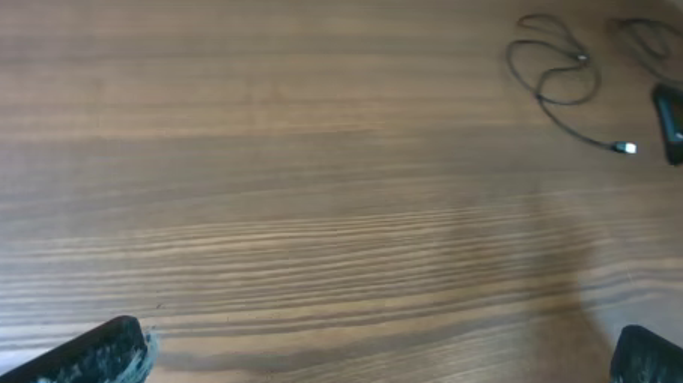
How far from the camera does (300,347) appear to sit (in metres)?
0.43

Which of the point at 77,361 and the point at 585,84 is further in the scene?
the point at 585,84

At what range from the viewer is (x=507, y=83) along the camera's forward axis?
70.8 cm

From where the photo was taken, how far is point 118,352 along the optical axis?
91mm

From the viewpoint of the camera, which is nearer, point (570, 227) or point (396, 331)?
point (396, 331)

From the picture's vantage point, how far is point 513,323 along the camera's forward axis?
46.8cm

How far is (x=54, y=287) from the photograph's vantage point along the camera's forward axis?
43.1 cm

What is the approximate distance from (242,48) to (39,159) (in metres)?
0.28

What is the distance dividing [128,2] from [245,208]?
384 millimetres

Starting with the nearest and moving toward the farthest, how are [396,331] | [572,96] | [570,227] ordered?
[396,331]
[570,227]
[572,96]

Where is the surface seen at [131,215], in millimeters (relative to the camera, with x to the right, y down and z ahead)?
(-197, 22, 482)

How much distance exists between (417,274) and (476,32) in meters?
0.48

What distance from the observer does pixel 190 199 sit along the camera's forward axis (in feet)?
1.65

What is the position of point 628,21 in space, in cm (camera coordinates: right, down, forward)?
(56.8, -33.7, 90.3)

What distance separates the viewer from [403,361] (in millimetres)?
431

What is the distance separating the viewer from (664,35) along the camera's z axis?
89.4 cm

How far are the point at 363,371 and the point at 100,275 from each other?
241mm

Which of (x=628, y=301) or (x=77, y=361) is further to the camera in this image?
(x=628, y=301)

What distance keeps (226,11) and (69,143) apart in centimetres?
30.0

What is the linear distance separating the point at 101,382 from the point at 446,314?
1.351 feet

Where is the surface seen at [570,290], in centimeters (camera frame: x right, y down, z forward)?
(24.3, 10.6, 50.0)

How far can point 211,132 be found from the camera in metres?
0.56

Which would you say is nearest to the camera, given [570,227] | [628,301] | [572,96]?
[628,301]
